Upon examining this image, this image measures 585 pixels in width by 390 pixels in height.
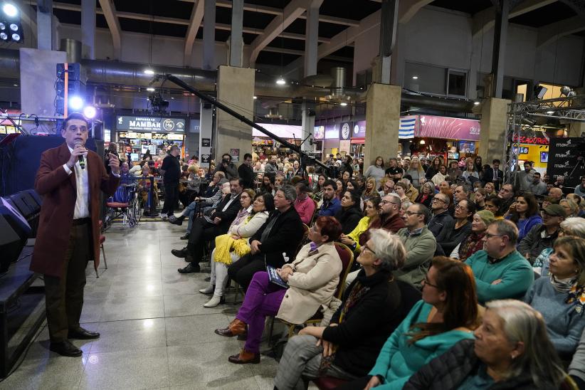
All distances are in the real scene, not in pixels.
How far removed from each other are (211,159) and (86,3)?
20.4 ft

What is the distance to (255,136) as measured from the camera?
747 inches

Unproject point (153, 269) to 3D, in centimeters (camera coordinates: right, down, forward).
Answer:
(-182, 97, 532)

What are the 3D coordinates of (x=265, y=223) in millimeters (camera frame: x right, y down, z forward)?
(-283, 291, 4211)

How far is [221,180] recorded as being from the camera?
24.7ft

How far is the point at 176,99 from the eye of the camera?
1870 cm

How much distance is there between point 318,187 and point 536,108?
715 cm

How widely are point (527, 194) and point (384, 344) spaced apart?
3322 millimetres

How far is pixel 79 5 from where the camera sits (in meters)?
14.6

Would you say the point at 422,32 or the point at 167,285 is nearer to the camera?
the point at 167,285

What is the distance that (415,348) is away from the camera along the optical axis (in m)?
1.77

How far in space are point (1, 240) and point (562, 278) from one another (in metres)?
3.62

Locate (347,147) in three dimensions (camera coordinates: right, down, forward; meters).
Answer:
(2.56, -2.20, 18.92)

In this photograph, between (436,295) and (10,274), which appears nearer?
(436,295)

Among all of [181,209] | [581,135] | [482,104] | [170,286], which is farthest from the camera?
[581,135]

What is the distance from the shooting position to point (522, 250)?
3.77 m

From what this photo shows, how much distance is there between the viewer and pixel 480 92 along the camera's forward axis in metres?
16.1

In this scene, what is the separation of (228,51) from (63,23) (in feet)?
36.6

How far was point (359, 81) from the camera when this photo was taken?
54.9 ft

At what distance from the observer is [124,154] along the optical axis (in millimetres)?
13070

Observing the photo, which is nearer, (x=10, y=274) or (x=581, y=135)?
(x=10, y=274)

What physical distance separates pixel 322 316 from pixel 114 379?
1.47m

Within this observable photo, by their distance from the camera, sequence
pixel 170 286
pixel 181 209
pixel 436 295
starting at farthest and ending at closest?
pixel 181 209
pixel 170 286
pixel 436 295
